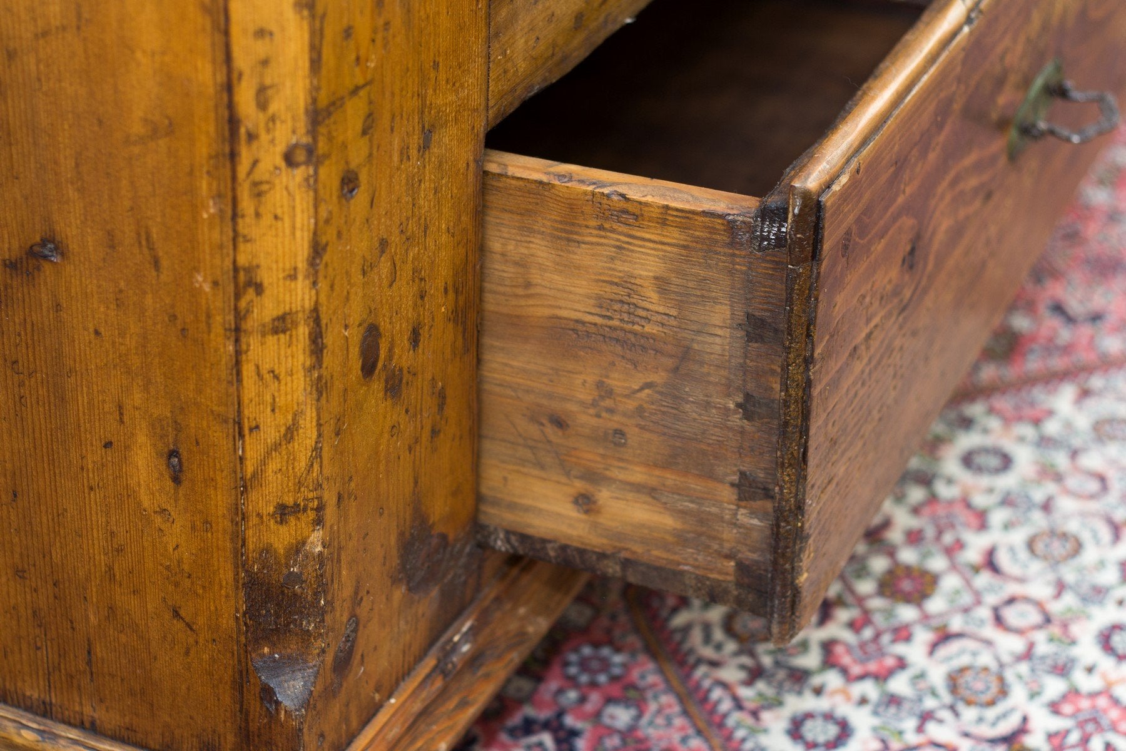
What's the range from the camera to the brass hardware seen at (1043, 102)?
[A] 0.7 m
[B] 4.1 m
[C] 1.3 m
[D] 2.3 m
C
